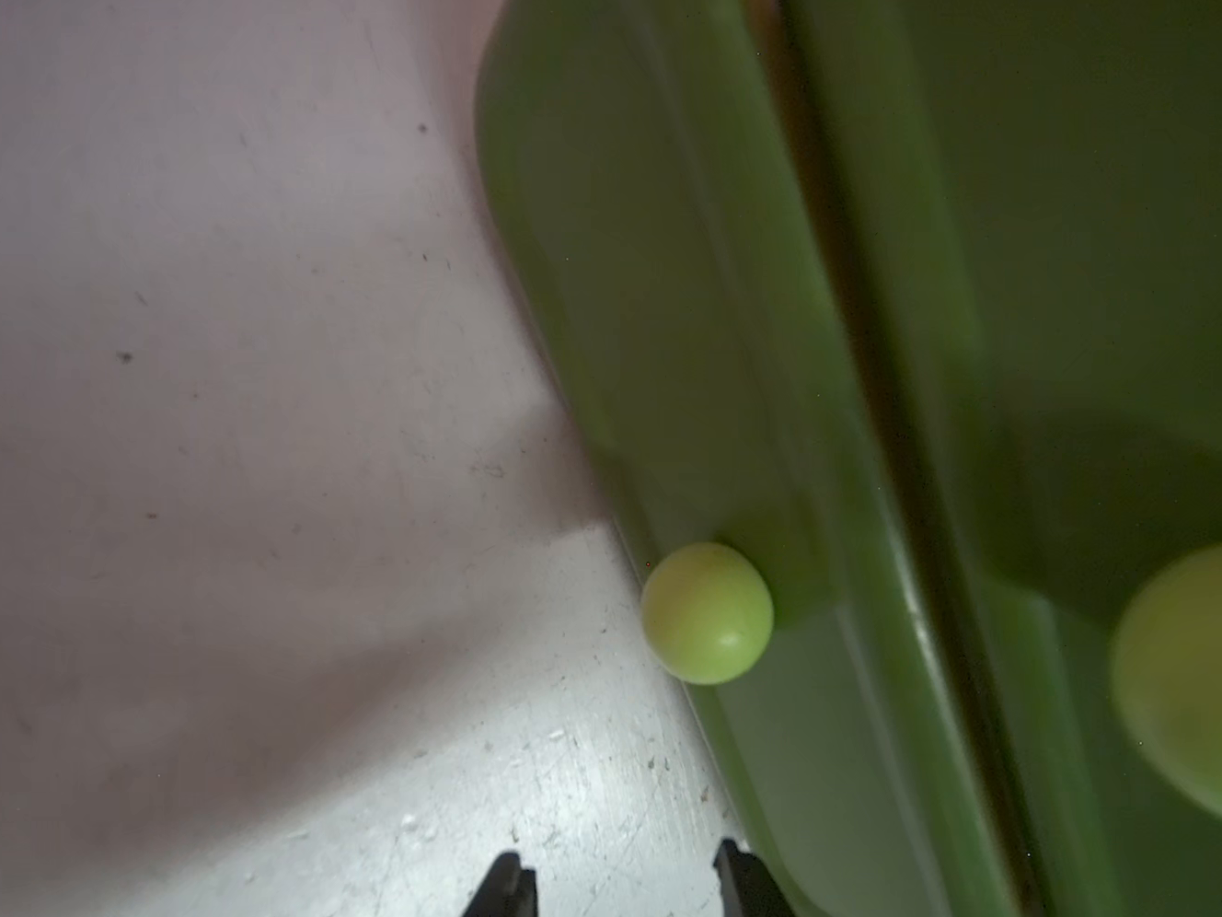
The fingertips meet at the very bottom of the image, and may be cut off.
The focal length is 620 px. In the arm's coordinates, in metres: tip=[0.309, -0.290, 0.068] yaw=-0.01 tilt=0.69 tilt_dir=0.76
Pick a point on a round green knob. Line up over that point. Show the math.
Round green knob: at (708, 604)
Going straight down, the gripper lands at: (503, 774)
Gap right in the picture ≈ 0.020 m
Gap up in the picture ≈ 0.040 m
Picture right, in the arm's axes = (cos(yaw), sin(yaw)) = (cos(-0.01), sin(-0.01)) = (1.000, -0.010)
Picture up, in the arm's axes = (-sin(yaw), cos(yaw)) = (0.010, 1.000)
Move = gap right × picture right + gap up × picture up = 0.020 × (1.000, -0.010) + 0.040 × (0.010, 1.000) = (0.020, 0.040) m
New position = tip + move = (0.309, -0.290) + (0.020, 0.040) = (0.329, -0.250) m
Length of the move = √(0.020² + 0.040²) = 0.045 m
Already lined up (within 0.02 m)? 0.045 ≥ 0.02, so no
